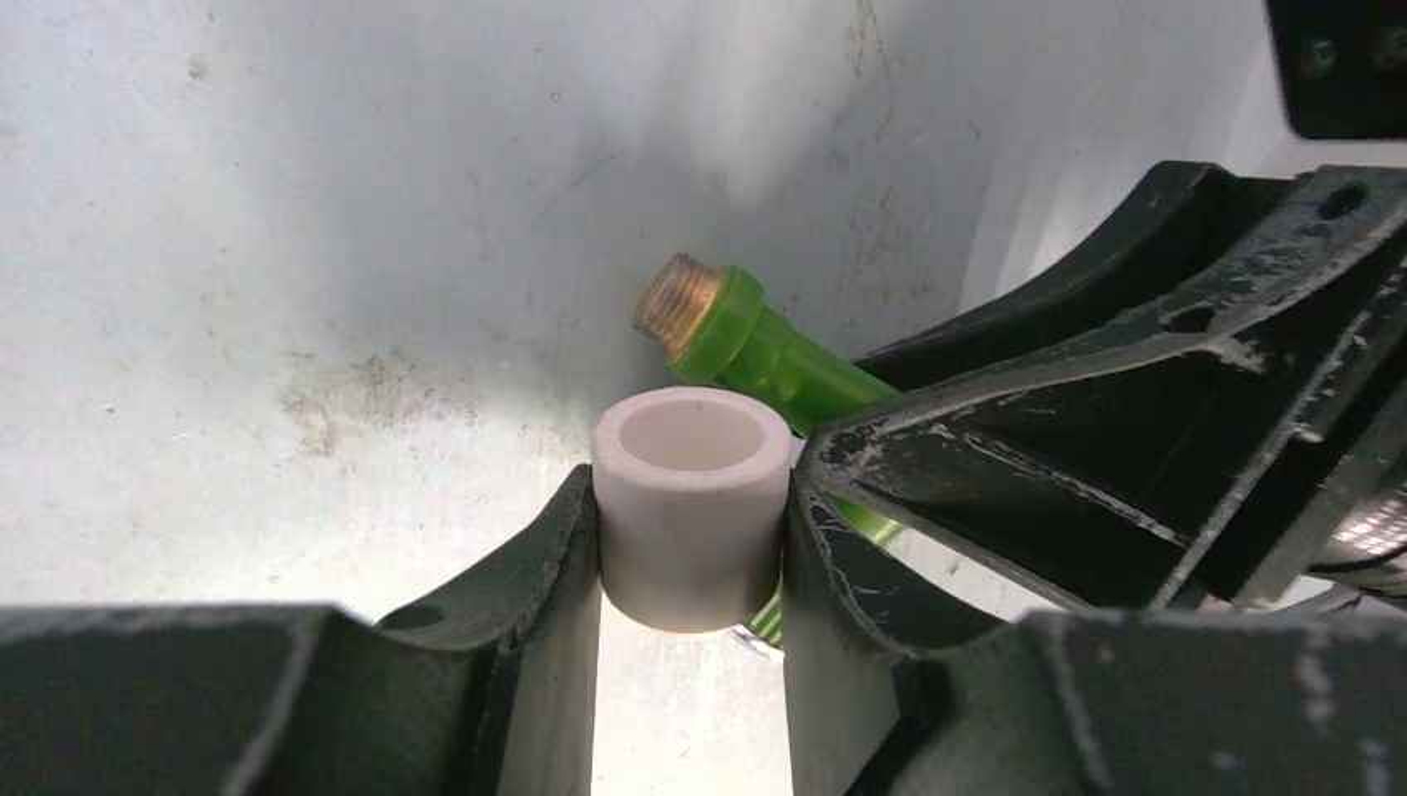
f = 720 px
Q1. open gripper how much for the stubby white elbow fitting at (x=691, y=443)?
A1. Maybe 3.0 cm.

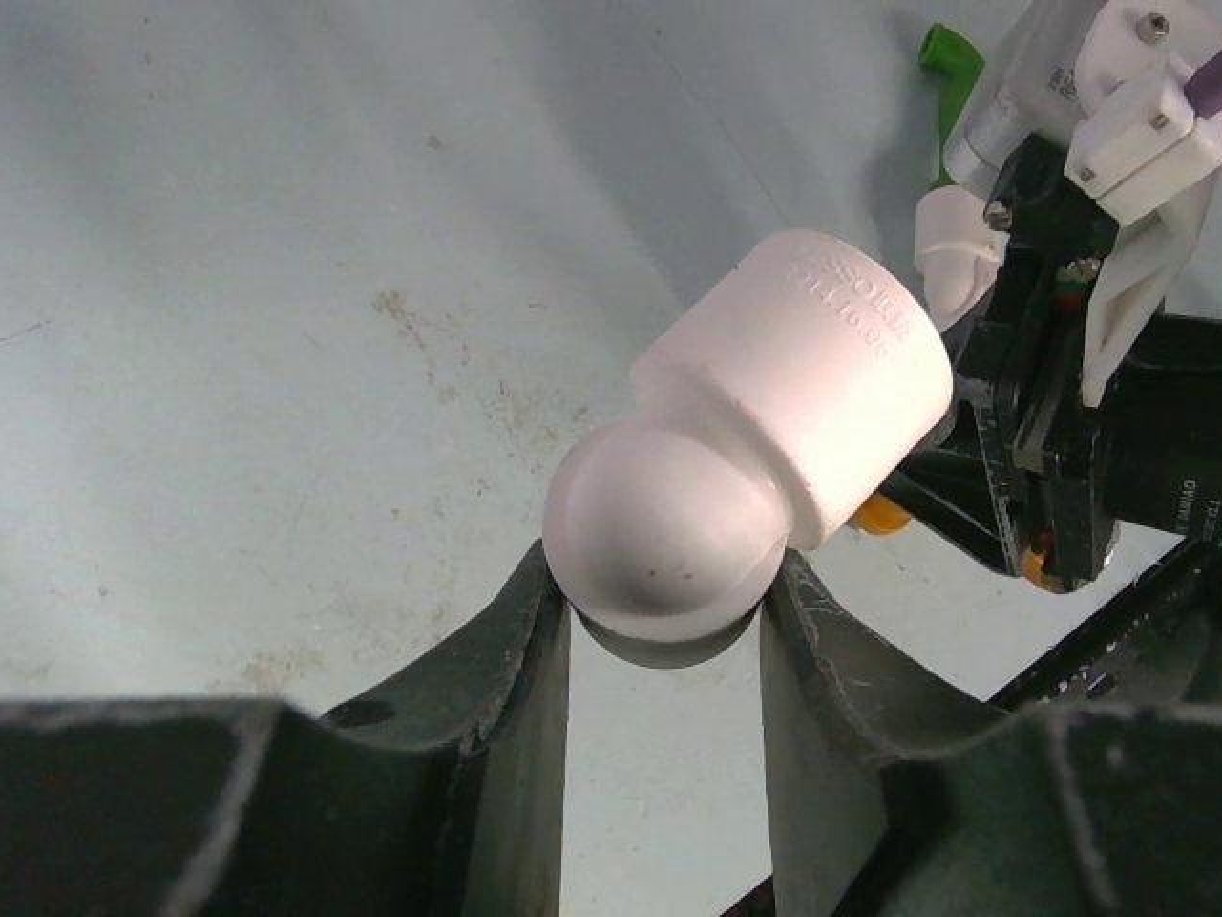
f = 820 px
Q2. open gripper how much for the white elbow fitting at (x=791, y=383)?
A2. Maybe 3.4 cm.

